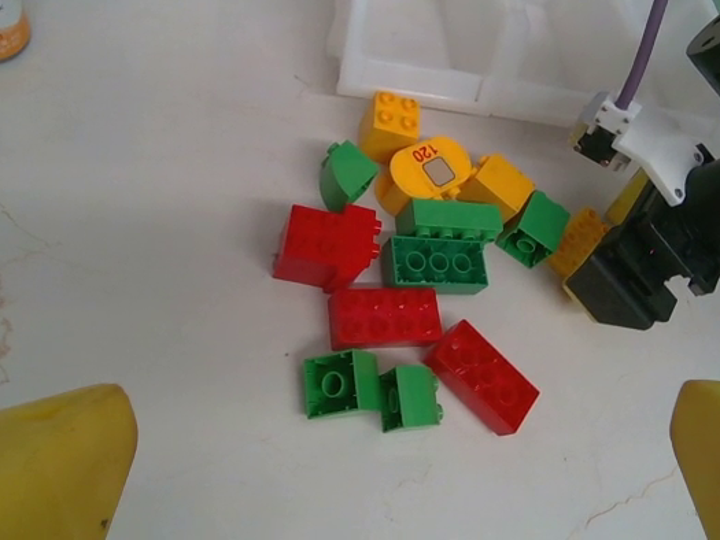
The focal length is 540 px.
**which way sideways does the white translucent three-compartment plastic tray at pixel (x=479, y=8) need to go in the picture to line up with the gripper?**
left

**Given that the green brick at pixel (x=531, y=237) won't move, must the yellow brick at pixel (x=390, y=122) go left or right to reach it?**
right

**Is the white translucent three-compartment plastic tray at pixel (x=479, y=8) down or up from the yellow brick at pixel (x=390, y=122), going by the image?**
up

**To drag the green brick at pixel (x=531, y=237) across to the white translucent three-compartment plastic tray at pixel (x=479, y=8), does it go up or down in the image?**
up

